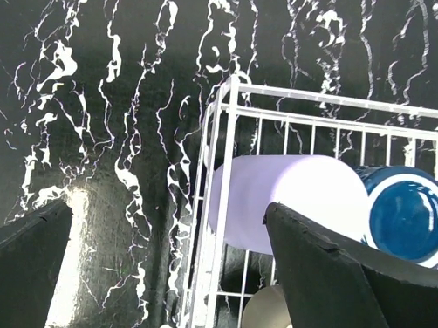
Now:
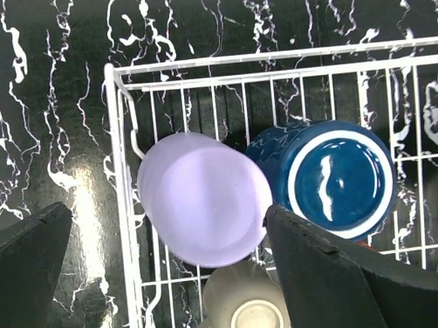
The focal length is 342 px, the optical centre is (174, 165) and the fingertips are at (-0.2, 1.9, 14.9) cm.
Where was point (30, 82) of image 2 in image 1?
[119, 84]
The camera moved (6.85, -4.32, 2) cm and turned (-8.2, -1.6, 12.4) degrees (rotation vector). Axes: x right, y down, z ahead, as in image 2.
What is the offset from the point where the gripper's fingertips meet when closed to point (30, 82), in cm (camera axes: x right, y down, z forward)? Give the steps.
In image 1: (119, 84)
Lens distortion: small
With the camera's turn undone = (119, 84) rotated by (8.2, 1.6, -12.4) degrees = (104, 45)
Shift in x = 104 − 30 = 74 px
Pixels from centre = 104 − 174 = -70 px
Depth = (focal length × move right − pixels from centre × move ahead) / shift = (342 × 6.85 − (-70) × 2) / 74 = (2342.7 − (-140)) / 74 = 2482.7 / 74 = 33.5 cm
Right of the camera = (x − centre x) × depth / focal length = (30 − 174) × 33.5 / 342 = -14.1 cm
Down from the camera = (y − centre y) × depth / focal length = (82 − 165) × 33.5 / 342 = -8.1 cm
Offset = (right, down, depth) − fingertips = (-14.1, -8.1, 33.5) − (-0.2, 1.9, 14.9) = (-13.9, -10.0, 18.6) cm
Between the fingers? no
